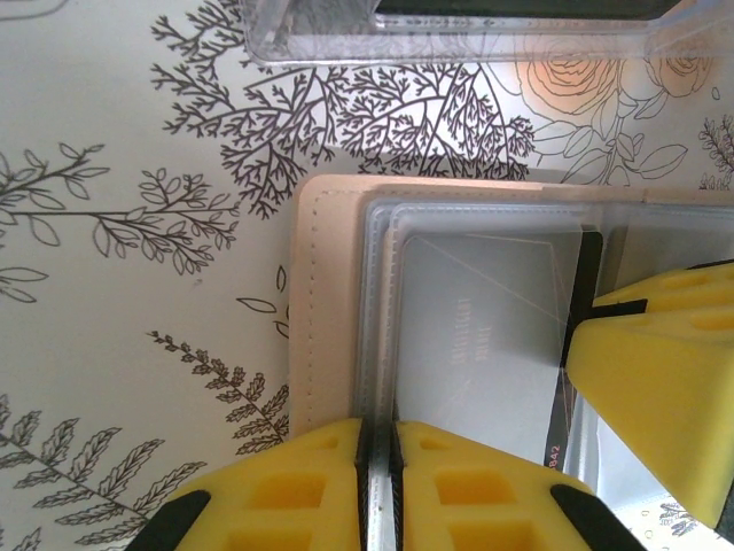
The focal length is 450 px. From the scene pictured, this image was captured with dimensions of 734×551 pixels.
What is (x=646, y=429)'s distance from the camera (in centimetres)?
8.7

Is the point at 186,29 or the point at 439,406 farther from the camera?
the point at 439,406

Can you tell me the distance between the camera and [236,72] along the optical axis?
0.08m

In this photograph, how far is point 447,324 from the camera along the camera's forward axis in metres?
0.09

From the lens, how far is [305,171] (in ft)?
0.28

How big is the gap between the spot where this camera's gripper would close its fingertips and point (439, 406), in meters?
0.01

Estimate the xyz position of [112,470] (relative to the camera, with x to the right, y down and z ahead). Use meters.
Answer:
(-0.048, 0.036, 0.082)

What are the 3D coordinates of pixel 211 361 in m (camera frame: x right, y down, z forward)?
(-0.030, 0.016, 0.085)

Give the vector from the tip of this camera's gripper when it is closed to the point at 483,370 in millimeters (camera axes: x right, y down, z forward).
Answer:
(23, -13, 6)

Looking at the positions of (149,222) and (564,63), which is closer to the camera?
(149,222)

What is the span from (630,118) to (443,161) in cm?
5.9

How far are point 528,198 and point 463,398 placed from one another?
0.152 feet

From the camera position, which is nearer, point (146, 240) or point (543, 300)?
point (146, 240)

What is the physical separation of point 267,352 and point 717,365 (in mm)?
80

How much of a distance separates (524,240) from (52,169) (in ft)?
0.29

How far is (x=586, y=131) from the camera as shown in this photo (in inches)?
4.42

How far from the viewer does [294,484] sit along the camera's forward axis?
7.1 cm

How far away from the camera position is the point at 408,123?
0.301 ft

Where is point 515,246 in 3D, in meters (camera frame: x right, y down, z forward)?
(0.031, -0.006, 0.096)

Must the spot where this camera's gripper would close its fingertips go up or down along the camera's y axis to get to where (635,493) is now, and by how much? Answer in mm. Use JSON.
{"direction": "down", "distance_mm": 39}

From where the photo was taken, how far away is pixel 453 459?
72 mm

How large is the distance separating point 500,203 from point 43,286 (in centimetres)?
8.5

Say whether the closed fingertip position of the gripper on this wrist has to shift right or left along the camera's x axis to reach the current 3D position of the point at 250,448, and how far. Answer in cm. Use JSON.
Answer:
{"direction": "left", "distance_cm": 2.7}

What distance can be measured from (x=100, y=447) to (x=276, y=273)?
1.75 inches

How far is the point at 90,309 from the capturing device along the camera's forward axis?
0.07 metres
